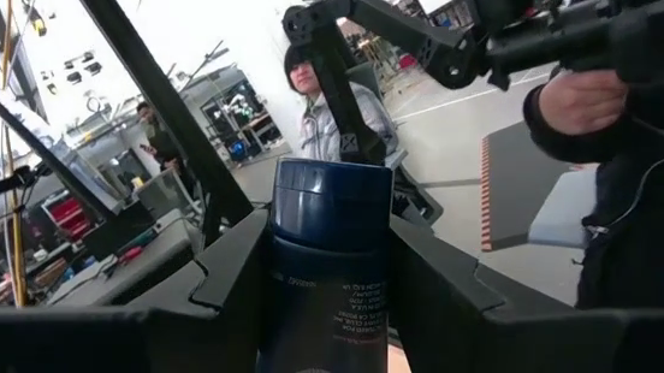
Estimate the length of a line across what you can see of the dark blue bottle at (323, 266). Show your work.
Actual size: about 2.6 cm
Endpoints: (268, 265), (386, 269)
Size in pixels = sqrt((386 - 268)^2 + (269 - 265)^2) = 118 px
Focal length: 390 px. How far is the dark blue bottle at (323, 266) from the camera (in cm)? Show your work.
Distance from the camera = focal length * actual size / size in pixels = 390 * 2.6 / 118 = 8.6 cm
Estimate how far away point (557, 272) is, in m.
1.477
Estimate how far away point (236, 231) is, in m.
0.091
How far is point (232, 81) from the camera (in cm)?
434.0
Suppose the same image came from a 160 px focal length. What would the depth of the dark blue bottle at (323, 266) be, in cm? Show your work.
Distance from the camera = focal length * actual size / size in pixels = 160 * 2.6 / 118 = 3.5 cm
